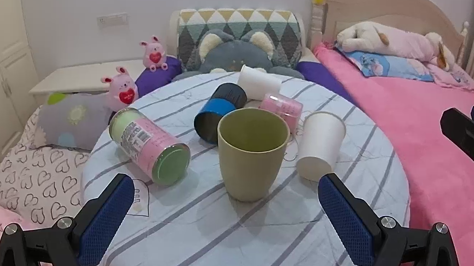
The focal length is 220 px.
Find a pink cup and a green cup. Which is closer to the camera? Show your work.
Pink cup: pixel (288, 109), depth ≈ 35.8 cm
Green cup: pixel (252, 136), depth ≈ 28.1 cm
Comparison: 28.1 < 35.8
Closer to the camera: green cup
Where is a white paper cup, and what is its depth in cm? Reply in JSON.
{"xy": [324, 128], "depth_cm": 29.4}
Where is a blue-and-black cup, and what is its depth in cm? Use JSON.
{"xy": [228, 97], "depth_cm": 37.5}
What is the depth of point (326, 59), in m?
1.112
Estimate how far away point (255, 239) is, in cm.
22.1
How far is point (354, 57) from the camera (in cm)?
102.4
